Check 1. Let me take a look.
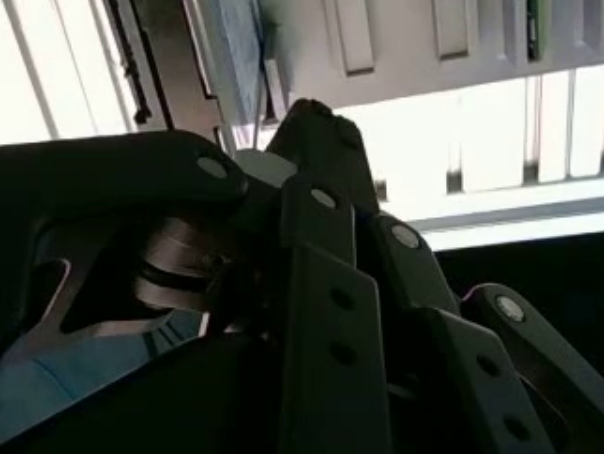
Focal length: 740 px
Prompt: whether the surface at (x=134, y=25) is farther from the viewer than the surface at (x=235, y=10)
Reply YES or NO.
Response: NO

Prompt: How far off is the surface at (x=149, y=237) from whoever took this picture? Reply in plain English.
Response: It's roughly 0.108 metres from the lens.

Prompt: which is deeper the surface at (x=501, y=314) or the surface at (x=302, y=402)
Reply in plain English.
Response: It would be the surface at (x=501, y=314).

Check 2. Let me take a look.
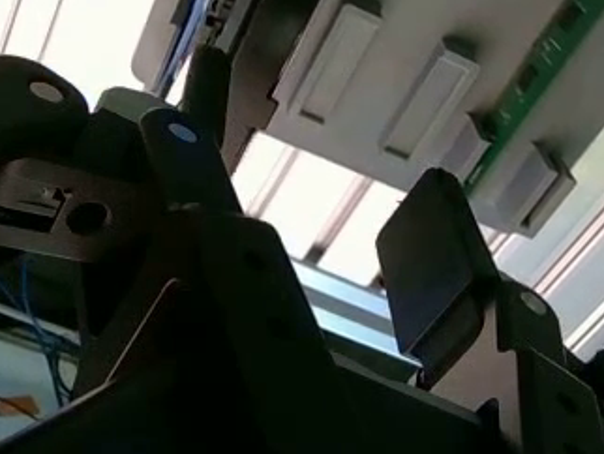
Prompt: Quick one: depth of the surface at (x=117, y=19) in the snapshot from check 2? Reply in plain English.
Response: Looks like 0.318 metres.

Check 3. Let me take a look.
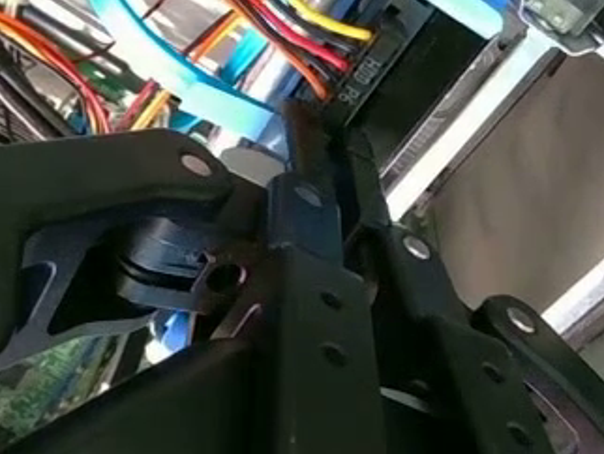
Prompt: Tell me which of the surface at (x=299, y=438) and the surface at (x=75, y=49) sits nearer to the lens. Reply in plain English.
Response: That's the surface at (x=299, y=438).

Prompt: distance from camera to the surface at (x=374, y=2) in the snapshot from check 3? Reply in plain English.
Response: It's roughly 0.146 metres from the lens.

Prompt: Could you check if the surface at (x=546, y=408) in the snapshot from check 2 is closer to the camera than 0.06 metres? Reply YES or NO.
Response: NO

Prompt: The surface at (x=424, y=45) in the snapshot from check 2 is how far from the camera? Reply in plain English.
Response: Somewhere near 0.318 metres.

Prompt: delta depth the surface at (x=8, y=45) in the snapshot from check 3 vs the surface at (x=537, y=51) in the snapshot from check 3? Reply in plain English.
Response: I'd say 0.102 metres.

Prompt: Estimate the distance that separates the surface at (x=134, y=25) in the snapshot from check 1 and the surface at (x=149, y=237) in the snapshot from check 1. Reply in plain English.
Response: Close to 0.095 metres.

